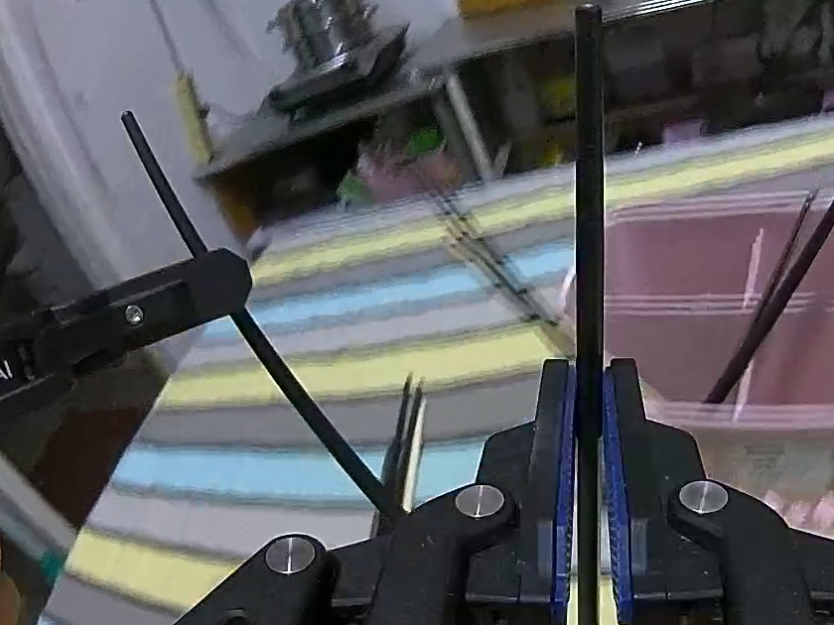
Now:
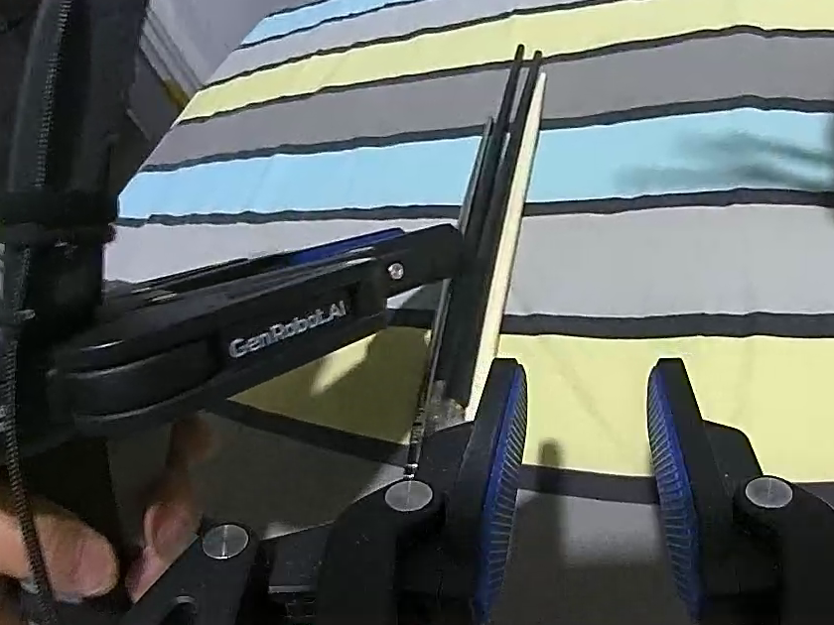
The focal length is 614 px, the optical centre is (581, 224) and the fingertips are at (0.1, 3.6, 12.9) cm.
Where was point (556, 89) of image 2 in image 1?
[433, 416]
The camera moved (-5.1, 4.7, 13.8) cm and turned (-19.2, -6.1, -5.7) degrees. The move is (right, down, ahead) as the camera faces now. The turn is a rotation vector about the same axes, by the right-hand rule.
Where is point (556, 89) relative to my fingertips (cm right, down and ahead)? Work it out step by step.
In image 1: (433, 416)
Lens distortion: too large to triangulate
Depth by eye ~ 28.7 cm
Right of the camera = (x - centre x) * depth / focal length = (556 - 581) * 28.7 / 614 = -1.2 cm
Down from the camera = (y - centre y) * depth / focal length = (89 - 224) * 28.7 / 614 = -6.3 cm
From the fingertips = (right, down, depth) - fingertips = (-1.2, -6.3, 28.7) - (0.1, 3.6, 12.9) = (-1.3, -9.9, 15.8) cm
Between the fingers? no
